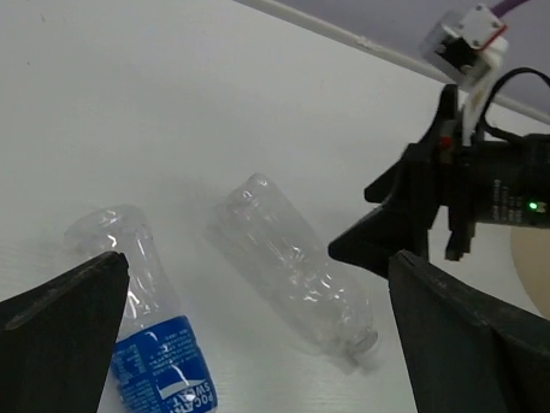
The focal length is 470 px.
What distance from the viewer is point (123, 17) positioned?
0.508 metres

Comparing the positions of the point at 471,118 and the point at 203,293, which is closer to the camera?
the point at 471,118

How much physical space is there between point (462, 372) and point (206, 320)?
0.334 metres

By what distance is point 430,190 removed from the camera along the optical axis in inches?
11.02

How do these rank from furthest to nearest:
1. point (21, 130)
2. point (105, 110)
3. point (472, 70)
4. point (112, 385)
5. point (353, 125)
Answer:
point (353, 125) → point (105, 110) → point (21, 130) → point (112, 385) → point (472, 70)

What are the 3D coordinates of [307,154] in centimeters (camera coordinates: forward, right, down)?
(54.3, 3.7, -6.0)

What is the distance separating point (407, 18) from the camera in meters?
0.688

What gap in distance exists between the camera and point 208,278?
424mm

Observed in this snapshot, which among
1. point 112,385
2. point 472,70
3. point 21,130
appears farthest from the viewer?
point 21,130

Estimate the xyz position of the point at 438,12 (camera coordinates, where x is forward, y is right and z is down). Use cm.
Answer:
(67.8, 23.7, -28.1)

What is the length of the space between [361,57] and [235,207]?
348 millimetres

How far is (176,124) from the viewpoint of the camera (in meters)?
0.480

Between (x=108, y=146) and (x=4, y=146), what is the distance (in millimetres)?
85

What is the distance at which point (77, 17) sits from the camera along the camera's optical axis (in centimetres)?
48.1

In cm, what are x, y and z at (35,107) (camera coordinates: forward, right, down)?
(42.0, -21.5, -8.8)

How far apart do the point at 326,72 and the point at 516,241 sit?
0.344m

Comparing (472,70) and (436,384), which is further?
(472,70)

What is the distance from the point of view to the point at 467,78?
0.274m

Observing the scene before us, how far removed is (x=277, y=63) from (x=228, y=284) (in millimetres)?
299

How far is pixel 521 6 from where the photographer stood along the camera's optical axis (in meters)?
0.671

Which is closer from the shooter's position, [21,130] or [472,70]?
[472,70]

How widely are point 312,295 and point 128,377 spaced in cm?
20.1

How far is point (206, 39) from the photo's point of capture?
0.551 m
